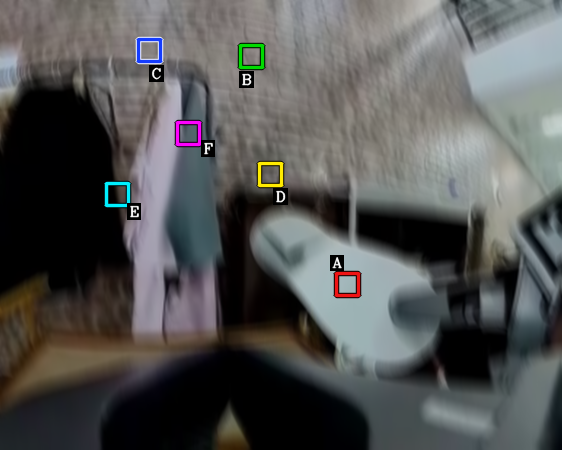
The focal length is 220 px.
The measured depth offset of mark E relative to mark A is 50.6 centimetres.
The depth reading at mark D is 105.1 centimetres.
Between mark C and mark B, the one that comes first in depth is mark C.
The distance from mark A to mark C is 126.0 centimetres.
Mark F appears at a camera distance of 47.7 centimetres.
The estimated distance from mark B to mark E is 96.6 centimetres.
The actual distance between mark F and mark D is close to 59.7 centimetres.
